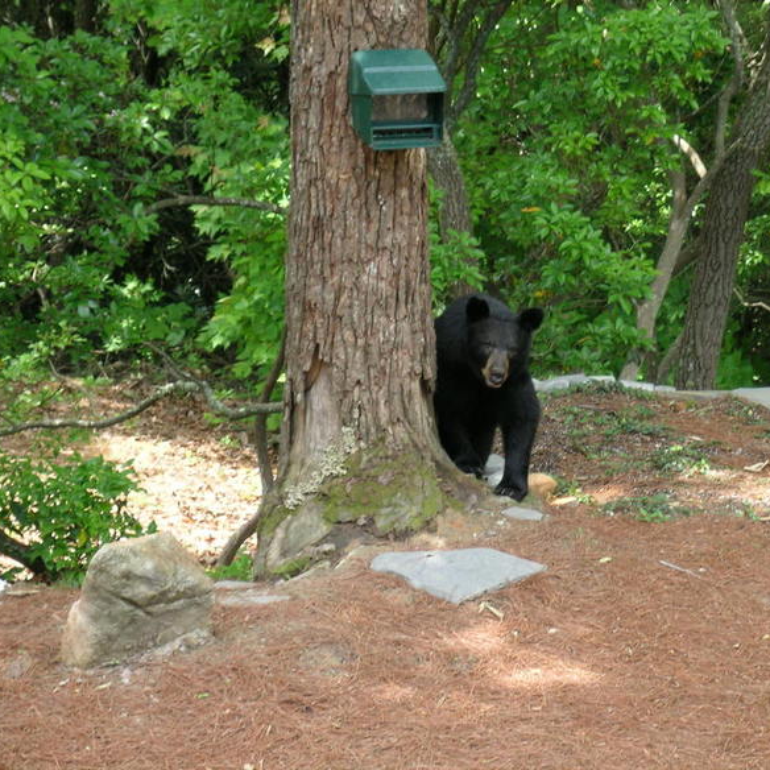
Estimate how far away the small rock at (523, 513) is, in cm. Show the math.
Edges: (504, 510), (543, 517)
Real size ≈ 22.4 cm
Size in pixels = √((543 - 504)² + (517 - 510)²) = 40 px
Focal length ≈ 1060 px
Depth = focal length · real size / size in pixels = 1060 · 22.4 / 40 = 593.6 cm
